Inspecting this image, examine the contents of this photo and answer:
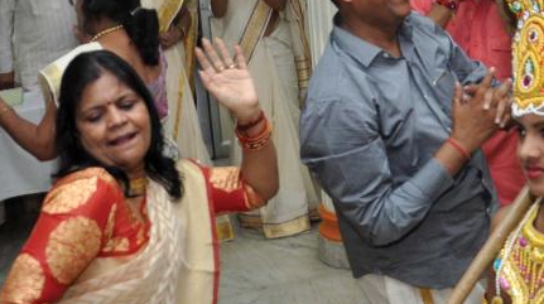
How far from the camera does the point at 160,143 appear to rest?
7.41 feet

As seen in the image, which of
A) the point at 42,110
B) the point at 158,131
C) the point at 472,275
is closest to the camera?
the point at 472,275

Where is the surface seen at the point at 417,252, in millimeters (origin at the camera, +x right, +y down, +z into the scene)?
(353, 246, 2448)

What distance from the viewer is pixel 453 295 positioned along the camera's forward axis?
193cm

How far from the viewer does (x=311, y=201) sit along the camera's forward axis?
5937 mm

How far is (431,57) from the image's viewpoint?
8.40 ft

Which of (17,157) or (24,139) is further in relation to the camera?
(17,157)

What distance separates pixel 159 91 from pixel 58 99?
52.9 inches

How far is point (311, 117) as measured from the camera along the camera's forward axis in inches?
94.8

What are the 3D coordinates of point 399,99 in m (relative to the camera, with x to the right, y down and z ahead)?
(0.30, -0.13, 2.41)

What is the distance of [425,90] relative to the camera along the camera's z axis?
2488 millimetres

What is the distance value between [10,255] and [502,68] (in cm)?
354

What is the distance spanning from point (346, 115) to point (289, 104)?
3.47 m

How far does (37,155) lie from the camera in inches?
121

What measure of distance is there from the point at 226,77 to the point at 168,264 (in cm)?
43

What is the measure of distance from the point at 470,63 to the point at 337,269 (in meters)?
2.28

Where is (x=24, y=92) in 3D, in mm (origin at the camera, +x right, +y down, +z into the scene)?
(-1381, -332, 5591)

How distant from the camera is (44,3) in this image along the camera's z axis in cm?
573

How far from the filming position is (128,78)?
2.16 m

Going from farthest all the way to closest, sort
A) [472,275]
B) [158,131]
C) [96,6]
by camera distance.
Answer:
[96,6] > [158,131] > [472,275]

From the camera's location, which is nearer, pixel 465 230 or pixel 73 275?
pixel 73 275

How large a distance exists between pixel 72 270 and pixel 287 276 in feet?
9.65

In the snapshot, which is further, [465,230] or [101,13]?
[101,13]
